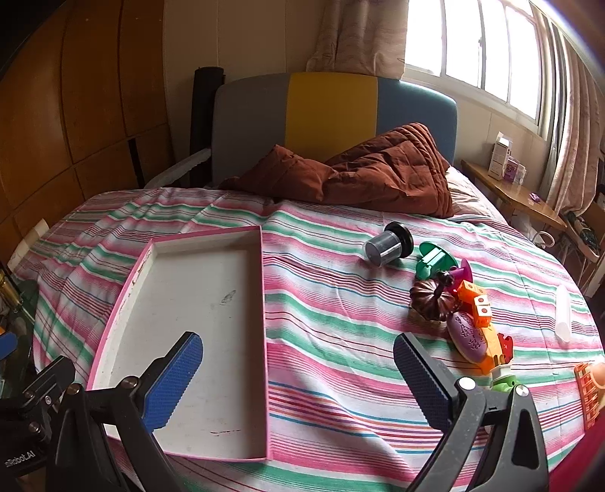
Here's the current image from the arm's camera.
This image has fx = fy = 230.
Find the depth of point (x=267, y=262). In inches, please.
Looking through the camera, point (x=267, y=262) is about 12.3 inches away.

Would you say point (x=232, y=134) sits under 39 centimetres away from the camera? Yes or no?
No.

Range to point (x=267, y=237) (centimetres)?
From the lens, point (x=267, y=237) is about 35.8 centimetres away.

